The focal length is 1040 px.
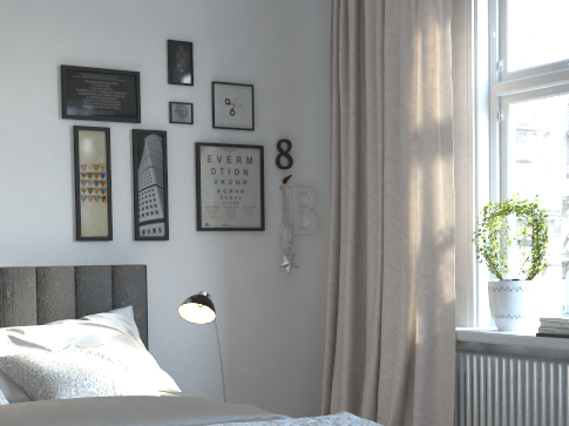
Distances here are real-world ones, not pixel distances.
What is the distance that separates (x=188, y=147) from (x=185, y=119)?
13 centimetres

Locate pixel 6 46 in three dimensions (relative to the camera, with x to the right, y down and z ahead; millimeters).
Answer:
(-1171, -696, 4497)

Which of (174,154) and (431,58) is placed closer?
(431,58)

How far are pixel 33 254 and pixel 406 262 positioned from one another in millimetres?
1608

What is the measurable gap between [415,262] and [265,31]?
1443mm

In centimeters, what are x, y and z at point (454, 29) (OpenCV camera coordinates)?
(75, -80, 465)

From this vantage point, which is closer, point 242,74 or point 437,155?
point 437,155

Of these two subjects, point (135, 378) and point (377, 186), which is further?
point (377, 186)

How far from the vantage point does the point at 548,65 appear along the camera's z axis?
4326 millimetres

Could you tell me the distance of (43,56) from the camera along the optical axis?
4.58 m

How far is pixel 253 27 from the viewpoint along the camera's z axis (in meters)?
5.15

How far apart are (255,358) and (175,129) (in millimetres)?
1166

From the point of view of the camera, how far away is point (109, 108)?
4719 millimetres

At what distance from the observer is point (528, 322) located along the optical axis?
4.23m

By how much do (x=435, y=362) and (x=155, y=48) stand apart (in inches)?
75.3

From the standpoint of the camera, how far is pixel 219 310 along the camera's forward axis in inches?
196

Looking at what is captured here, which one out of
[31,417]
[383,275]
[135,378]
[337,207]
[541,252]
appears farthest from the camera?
[337,207]

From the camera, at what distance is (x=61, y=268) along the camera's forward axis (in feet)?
14.4

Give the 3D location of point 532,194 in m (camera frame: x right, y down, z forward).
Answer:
(1.05, -0.08, 4.42)

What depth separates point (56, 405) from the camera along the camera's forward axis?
3.23 metres

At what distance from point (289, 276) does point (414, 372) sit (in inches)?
37.5

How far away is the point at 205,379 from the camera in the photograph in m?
4.92

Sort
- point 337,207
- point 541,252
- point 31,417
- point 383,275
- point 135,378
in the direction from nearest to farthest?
1. point 31,417
2. point 135,378
3. point 541,252
4. point 383,275
5. point 337,207
